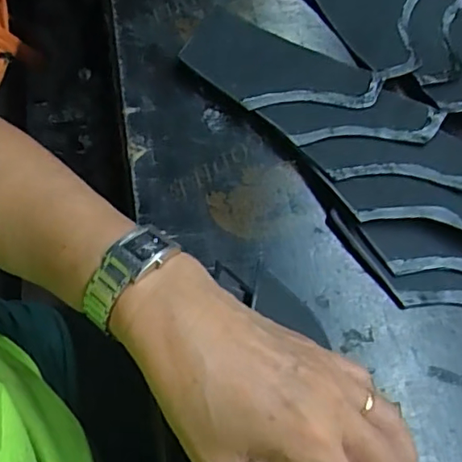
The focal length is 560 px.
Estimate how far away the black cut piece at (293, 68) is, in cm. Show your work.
Endpoints: (195, 29), (373, 105)
True span ≈ 14.7 cm
Apparent span = √((373 - 195)² + (105 - 29)²) = 194 px
Distance = focal length · true span / apparent span = 560 · 14.7 / 194 = 42.4 cm
